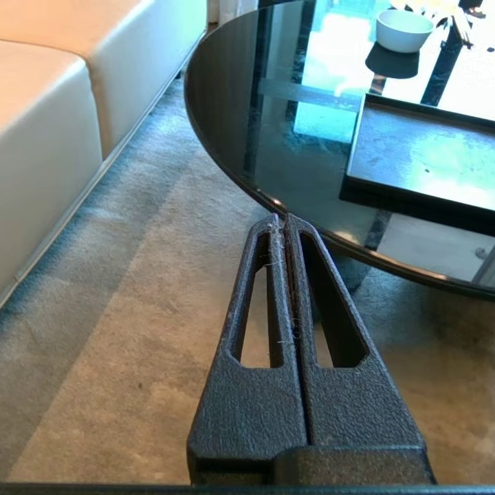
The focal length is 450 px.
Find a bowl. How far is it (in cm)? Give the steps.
Pixel: (405, 28)
Endpoints: (376, 31), (432, 31)
Apparent size = 432 - 376 = 56 px
Physical size ≈ 12.2 cm
Depth = focal length · physical size / apparent size = 450 · 12.2 / 56 = 98.0 cm
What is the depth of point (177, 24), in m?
1.312
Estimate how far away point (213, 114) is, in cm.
70.7
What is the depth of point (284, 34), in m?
0.945
